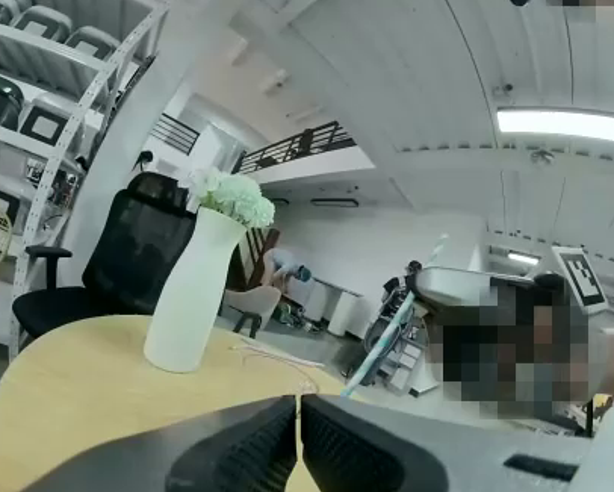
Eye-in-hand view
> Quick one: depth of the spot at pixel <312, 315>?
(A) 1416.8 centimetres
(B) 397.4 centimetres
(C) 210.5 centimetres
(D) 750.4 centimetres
B
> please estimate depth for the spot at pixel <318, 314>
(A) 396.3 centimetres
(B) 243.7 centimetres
A
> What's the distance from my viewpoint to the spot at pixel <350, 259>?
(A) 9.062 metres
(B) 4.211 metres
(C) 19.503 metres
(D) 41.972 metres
B
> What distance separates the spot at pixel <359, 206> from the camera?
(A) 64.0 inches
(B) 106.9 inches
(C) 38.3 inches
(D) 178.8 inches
D
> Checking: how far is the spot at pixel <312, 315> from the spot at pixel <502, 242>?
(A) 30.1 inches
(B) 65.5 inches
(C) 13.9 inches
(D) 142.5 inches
D
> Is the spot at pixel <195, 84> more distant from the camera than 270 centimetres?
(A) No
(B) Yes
B
